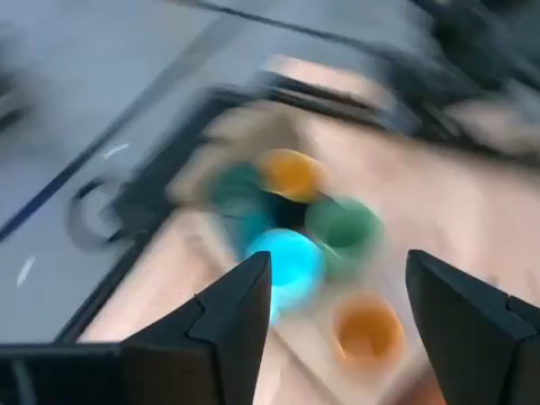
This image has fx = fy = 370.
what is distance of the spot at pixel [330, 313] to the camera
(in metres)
0.523 m
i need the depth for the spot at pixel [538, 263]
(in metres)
0.551 m
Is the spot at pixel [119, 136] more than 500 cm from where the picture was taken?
No
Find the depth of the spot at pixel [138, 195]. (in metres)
0.629 m
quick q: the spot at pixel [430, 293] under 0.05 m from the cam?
No
